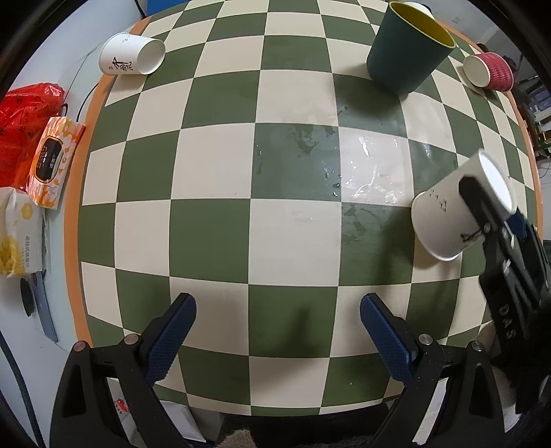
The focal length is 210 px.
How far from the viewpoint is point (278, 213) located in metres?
0.174

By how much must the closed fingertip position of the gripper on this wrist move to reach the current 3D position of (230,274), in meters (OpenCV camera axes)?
(-0.040, 0.000, 0.045)

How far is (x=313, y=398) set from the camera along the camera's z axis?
0.172 metres

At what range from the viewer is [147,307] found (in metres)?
0.178

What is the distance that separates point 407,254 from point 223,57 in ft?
0.951

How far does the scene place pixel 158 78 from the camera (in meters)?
0.178

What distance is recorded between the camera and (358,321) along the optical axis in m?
0.172

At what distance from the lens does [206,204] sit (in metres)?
0.176

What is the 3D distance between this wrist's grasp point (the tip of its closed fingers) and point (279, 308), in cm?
5.3

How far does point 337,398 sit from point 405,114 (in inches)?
12.49

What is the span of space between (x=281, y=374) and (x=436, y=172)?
0.260 meters

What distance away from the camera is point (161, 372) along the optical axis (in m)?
0.062

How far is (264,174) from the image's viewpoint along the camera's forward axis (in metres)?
0.174

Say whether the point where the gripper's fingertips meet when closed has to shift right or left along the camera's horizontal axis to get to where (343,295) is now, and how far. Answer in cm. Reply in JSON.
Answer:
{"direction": "right", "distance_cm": 5.8}

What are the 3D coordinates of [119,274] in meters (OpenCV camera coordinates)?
(-0.171, 0.044, 0.179)

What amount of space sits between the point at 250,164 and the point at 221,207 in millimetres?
44

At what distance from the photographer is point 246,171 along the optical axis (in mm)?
175

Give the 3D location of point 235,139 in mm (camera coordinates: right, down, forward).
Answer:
(-38, -85, 175)

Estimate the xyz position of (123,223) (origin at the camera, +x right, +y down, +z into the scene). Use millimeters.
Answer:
(-162, -10, 179)

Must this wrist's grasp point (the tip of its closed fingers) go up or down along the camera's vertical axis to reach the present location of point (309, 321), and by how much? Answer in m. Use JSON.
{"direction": "down", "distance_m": 0.042}

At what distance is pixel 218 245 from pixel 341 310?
12.1 cm

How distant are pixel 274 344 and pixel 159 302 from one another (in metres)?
0.118
